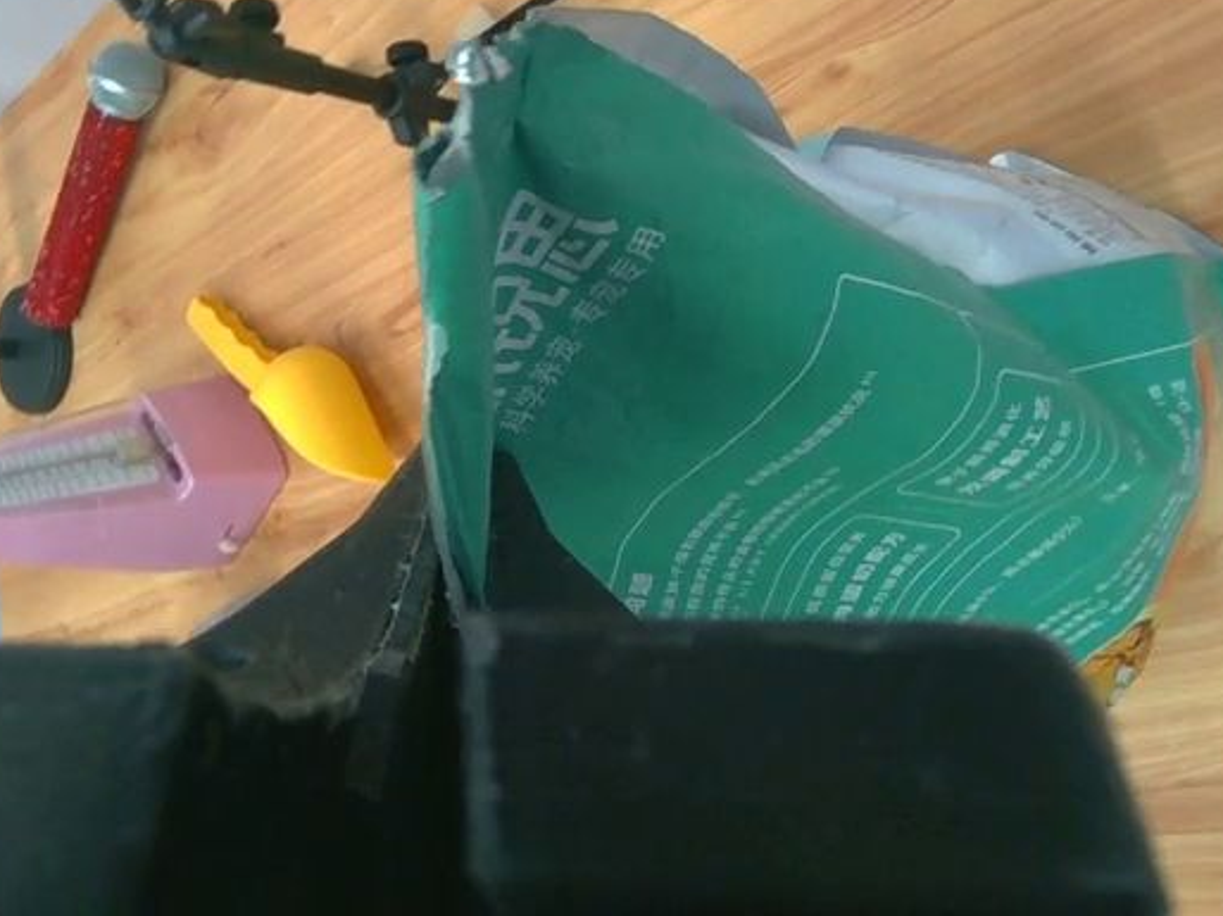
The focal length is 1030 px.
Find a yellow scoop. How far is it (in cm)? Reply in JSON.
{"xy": [303, 386], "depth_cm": 57.0}
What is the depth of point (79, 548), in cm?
59.6
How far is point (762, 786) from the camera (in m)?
0.031
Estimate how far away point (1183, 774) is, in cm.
35.3
